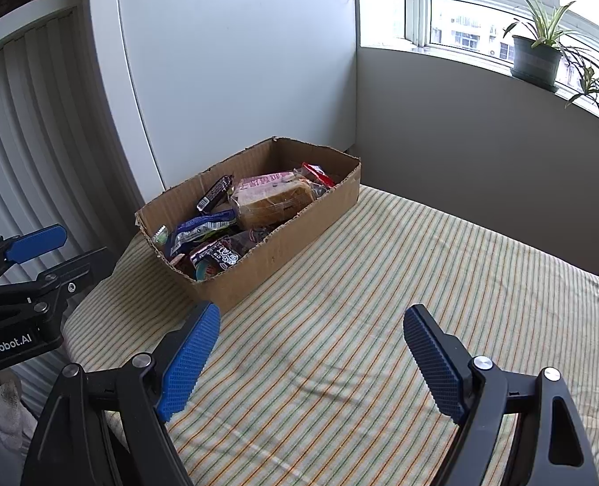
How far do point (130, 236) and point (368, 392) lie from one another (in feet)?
1.56

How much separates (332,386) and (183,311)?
165 mm

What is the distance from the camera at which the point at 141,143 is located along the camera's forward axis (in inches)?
11.40

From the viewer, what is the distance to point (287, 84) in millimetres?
472

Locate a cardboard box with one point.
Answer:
[291, 236]

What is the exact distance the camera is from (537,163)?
484mm

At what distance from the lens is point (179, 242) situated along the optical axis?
0.29 meters

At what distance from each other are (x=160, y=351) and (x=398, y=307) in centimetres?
22.4

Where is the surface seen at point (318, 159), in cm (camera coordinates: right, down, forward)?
(2.7, -12.1, 38.4)

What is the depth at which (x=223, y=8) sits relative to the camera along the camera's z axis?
0.28m

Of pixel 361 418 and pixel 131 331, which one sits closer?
pixel 361 418

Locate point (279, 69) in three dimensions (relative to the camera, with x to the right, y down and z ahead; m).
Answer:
(-0.041, -0.325, 0.438)

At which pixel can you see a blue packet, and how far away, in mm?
(202, 225), 297 mm

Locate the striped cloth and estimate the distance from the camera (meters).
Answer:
(396, 308), 0.248 meters

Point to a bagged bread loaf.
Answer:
(272, 200)

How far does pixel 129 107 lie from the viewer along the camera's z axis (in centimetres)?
25.3

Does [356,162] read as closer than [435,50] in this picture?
Yes

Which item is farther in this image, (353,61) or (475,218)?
(475,218)

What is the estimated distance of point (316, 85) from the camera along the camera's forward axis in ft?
1.79

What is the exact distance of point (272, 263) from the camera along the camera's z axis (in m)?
0.27

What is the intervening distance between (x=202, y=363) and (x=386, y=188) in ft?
2.76
